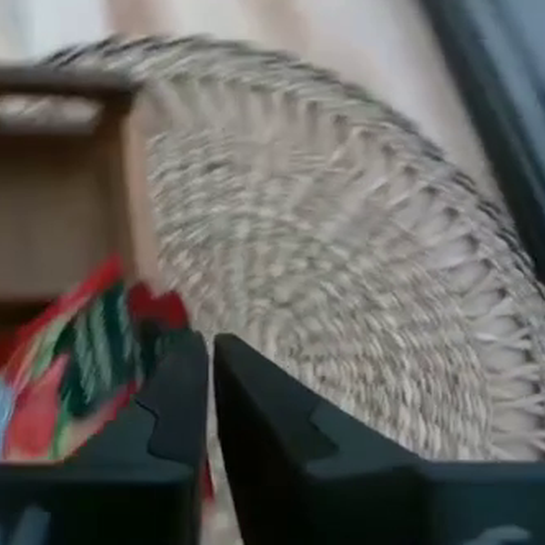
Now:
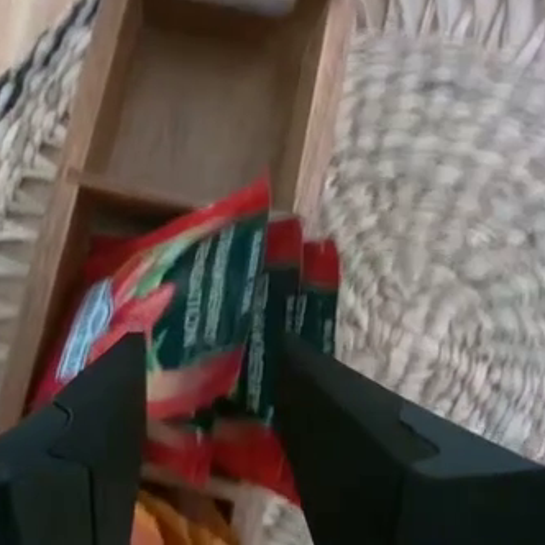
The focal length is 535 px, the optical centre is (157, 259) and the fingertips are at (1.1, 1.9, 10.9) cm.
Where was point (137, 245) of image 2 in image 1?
[19, 338]
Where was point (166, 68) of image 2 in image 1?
[5, 191]
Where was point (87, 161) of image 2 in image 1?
out of view
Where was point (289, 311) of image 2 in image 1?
[158, 350]
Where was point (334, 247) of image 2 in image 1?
[179, 295]
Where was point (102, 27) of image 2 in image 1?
out of view
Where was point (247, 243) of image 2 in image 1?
[114, 308]
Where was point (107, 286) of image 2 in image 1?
[2, 379]
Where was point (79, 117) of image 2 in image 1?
out of view
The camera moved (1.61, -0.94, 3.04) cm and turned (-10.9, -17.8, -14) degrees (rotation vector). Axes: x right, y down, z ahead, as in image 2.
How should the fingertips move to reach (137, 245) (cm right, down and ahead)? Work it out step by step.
In image 1: (19, 338)
Lens distortion: small
With the camera's turn undone = (19, 338) rotated by (10.9, 17.8, 14) degrees = (185, 221)
Shift in x = 185 - 137 = 48 px
Pixels from centre = 185 - 157 = 28 px
Depth = (focal length * move right - pixels from centre * move ahead) / shift = (535 * 1.61 - 28 * 3.04) / 48 = (861.35 - 85.12) / 48 = 776.23 / 48 = 16.2 cm
Right of the camera = (x - centre x) * depth / focal length = (137 - 157) * 16.2 / 535 = -0.6 cm
Down from the camera = (y - centre y) * depth / focal length = (245 - 259) * 16.2 / 535 = -0.4 cm
From the fingertips = (right, down, depth) - fingertips = (-0.6, -0.4, 16.2) - (1.1, 1.9, 10.9) = (-1.7, -2.3, 5.3) cm
Is that point where the fingertips would close? no
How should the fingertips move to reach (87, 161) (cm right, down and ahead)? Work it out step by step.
In image 1: out of view, so can't triangulate
Estimated depth ≈ 16.2 cm
Right of the camera = (x - centre x) * depth / focal length = (87 - 157) * 16.2 / 535 = -2.1 cm
Down from the camera = (y - centre y) * depth / focal length = (161 - 259) * 16.2 / 535 = -3.0 cm
From the fingertips = (right, down, depth) - fingertips = (-2.1, -3.0, 16.2) - (1.1, 1.9, 10.9) = (-3.2, -4.9, 5.3) cm
Is that point where the fingertips would close? no
